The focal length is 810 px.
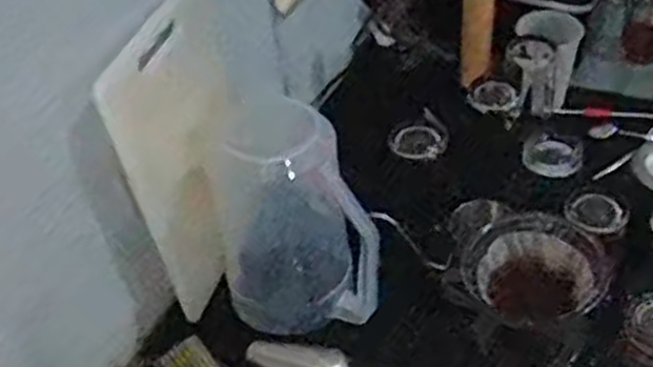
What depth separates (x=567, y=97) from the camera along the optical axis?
106.4cm

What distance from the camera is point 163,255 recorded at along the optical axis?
0.810 meters

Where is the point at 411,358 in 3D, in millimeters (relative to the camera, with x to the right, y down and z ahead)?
(88, 181, 832)

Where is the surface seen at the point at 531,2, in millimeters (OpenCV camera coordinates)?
(268, -236, 1051)

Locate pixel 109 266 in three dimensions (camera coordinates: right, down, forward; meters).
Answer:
(-0.196, 0.078, 0.785)

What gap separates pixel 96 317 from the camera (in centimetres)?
78.6

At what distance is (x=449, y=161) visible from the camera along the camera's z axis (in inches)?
37.95

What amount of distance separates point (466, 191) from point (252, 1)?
32.4 cm

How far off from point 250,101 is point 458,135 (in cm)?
23.8

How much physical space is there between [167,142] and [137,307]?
0.543 feet

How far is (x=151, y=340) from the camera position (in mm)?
831

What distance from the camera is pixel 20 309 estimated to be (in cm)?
71.9

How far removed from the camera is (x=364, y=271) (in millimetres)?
803

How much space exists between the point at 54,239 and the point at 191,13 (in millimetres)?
245

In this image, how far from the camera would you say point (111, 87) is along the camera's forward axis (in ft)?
2.377

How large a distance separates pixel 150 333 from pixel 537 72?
528 millimetres

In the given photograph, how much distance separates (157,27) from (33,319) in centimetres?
27.3

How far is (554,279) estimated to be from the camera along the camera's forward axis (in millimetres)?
645
